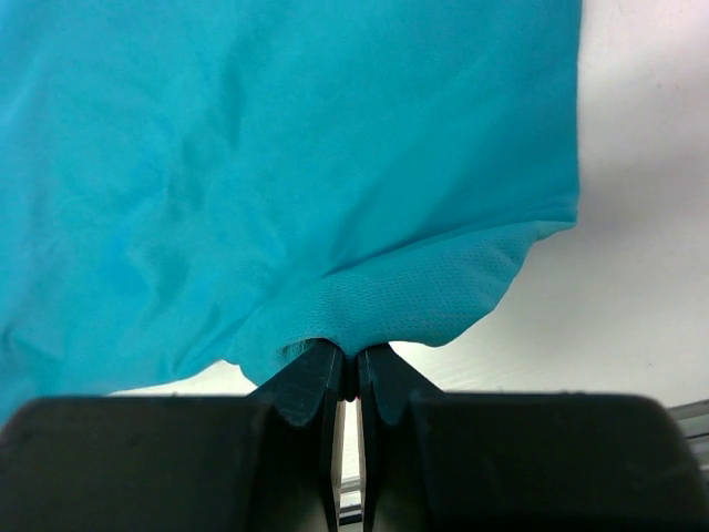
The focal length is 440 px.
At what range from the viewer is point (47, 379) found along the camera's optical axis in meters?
0.289

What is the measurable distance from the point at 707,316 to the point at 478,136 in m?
0.129

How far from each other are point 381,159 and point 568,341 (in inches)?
4.91

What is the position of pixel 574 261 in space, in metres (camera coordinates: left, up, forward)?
(-0.101, 0.002, 0.197)

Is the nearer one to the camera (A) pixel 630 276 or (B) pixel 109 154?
(A) pixel 630 276

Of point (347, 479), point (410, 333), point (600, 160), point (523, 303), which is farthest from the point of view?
point (347, 479)

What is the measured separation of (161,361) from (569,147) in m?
0.245

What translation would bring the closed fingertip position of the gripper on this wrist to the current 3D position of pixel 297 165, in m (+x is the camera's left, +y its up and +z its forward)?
(0.024, 0.067, 0.062)

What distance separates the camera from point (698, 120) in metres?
0.171

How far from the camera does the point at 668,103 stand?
0.172m

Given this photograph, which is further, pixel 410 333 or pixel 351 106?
pixel 351 106

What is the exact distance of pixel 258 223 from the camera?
0.224m

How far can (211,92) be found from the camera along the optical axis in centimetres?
20.9

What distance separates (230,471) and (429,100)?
185 millimetres

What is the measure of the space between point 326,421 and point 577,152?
0.162m

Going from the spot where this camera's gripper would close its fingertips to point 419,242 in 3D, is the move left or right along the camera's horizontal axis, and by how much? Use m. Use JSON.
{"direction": "right", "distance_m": 0.034}

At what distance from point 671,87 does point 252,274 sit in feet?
0.669

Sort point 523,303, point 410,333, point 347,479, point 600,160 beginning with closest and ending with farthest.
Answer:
point 410,333, point 600,160, point 523,303, point 347,479

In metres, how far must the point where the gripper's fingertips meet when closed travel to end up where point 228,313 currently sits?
0.114

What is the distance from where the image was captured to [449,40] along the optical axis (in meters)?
0.182

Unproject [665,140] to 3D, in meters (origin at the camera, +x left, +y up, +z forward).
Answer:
(-0.127, 0.051, 0.175)

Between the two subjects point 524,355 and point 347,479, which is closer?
point 524,355

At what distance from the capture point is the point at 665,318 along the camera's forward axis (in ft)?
0.640

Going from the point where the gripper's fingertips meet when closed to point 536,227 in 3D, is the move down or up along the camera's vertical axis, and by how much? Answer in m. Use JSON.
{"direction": "up", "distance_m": 0.034}

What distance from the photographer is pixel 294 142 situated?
0.684 feet

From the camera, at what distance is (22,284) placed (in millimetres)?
272

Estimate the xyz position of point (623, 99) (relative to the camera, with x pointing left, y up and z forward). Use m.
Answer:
(-0.110, 0.067, 0.175)
